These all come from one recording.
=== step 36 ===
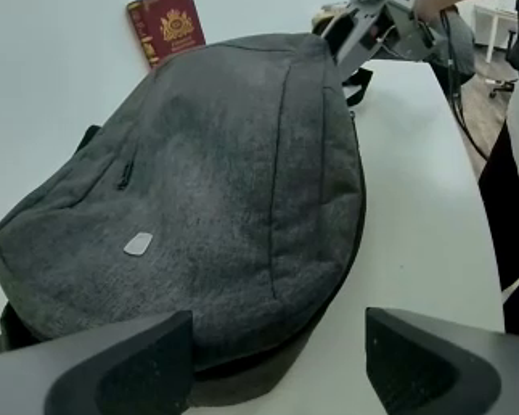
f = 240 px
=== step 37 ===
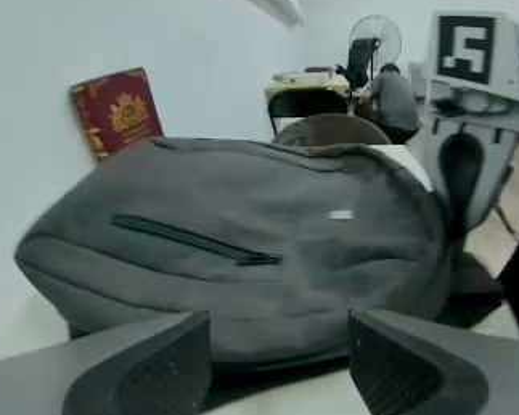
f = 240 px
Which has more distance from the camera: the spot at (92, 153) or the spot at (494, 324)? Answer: spot at (92, 153)
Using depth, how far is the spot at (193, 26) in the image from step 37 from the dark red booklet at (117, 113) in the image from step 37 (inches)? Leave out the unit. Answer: 22.2
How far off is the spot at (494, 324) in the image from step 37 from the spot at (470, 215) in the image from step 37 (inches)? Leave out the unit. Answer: 4.0
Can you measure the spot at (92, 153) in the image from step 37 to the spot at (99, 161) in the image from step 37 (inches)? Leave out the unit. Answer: 0.8
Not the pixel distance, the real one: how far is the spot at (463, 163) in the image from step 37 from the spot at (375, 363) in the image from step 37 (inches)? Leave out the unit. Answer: 8.6
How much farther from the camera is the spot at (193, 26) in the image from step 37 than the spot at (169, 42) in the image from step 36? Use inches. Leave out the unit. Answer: 10.1
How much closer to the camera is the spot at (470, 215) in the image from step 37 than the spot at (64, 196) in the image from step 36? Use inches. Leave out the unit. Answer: 1.5
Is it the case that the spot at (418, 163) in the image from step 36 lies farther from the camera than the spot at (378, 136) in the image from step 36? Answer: No
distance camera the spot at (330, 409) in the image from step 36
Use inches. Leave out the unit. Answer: 4.3
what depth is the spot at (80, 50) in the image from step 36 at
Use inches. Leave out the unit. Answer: 14.1
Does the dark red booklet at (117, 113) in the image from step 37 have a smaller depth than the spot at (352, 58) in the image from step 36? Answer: No
